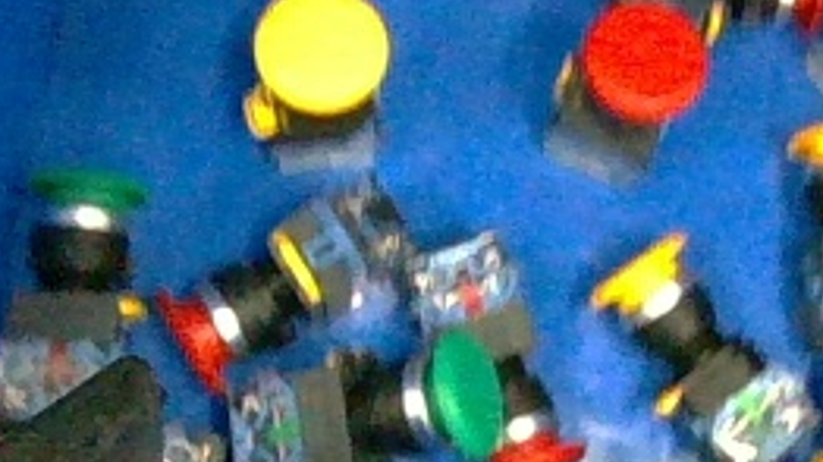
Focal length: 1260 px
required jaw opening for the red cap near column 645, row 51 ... 3.6 cm
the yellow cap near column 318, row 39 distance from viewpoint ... 36.5 cm
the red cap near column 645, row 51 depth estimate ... 37.5 cm
